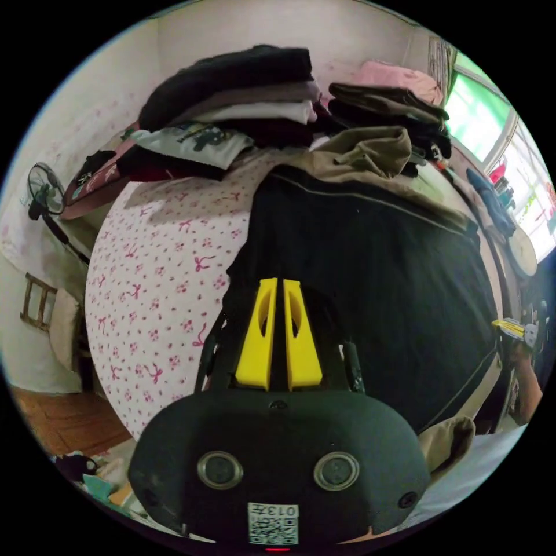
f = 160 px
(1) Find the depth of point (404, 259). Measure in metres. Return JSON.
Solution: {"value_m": 0.23}
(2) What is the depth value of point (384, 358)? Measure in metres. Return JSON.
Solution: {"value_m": 0.18}
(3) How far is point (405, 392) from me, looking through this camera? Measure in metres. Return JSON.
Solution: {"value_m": 0.16}
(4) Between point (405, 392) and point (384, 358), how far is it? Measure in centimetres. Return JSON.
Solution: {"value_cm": 7}
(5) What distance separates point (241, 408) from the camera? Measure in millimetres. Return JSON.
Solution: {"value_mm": 45}
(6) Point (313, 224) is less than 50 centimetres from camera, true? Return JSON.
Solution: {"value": true}
